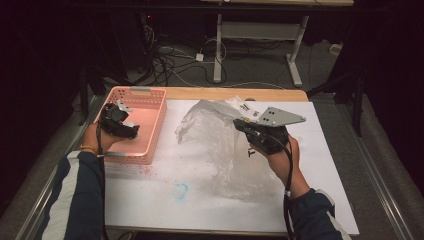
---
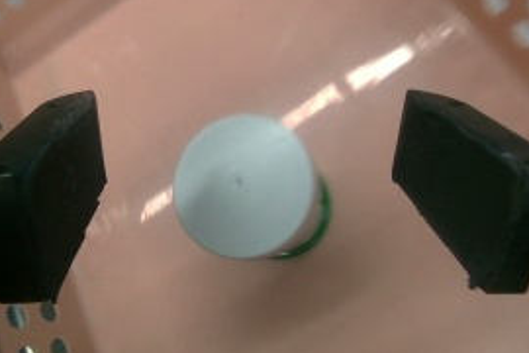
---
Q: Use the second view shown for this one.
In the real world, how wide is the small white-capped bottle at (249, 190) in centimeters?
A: Around 4.1 cm.
